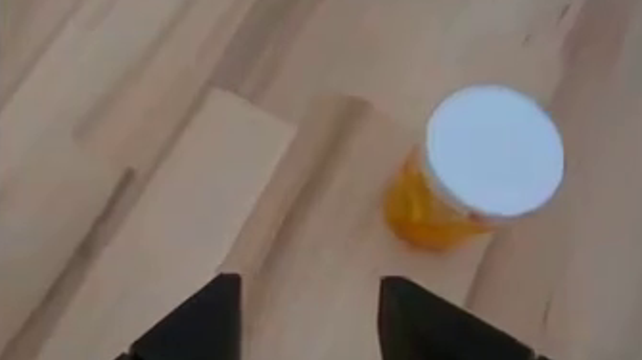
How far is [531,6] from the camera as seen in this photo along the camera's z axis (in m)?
0.312

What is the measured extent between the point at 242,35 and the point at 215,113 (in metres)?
0.041

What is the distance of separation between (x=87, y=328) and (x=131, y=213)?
0.158 ft

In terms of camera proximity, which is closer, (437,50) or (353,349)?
(353,349)

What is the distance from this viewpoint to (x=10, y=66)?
0.838ft

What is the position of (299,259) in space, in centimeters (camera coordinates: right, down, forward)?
(-0.9, 3.2, 25.1)

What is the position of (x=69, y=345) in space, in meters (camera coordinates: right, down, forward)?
(-0.095, 0.063, 0.224)

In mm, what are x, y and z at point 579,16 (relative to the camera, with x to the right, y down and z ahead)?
(124, -79, 315)

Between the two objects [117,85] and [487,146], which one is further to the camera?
[117,85]

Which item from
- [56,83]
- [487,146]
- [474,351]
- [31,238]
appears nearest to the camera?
[474,351]

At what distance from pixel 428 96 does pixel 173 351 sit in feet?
0.756

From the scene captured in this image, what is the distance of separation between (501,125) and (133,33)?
0.530ft

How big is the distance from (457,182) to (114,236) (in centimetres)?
13.3

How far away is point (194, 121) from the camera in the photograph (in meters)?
0.262

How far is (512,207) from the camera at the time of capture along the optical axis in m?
0.200

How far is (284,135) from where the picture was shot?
268 millimetres

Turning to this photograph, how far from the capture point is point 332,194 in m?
0.263

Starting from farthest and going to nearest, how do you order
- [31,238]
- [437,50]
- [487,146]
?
[437,50], [31,238], [487,146]

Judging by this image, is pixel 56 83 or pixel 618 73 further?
pixel 618 73

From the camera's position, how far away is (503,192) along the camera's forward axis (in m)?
0.201

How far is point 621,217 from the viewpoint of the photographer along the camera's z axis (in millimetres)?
283

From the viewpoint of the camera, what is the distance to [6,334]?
22.1cm

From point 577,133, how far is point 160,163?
7.38 inches
